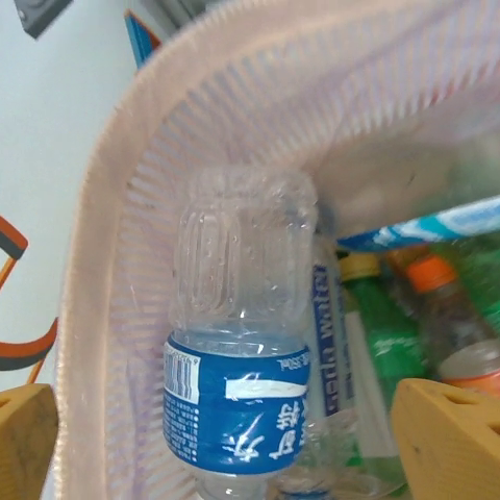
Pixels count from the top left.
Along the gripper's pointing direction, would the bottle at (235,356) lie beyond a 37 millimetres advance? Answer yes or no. yes
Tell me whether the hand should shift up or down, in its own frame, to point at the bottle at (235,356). down
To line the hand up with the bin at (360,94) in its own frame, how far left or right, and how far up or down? 59 millimetres to the right; 57 millimetres up
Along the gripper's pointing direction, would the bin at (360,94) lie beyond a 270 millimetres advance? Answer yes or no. no
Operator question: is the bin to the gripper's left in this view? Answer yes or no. no
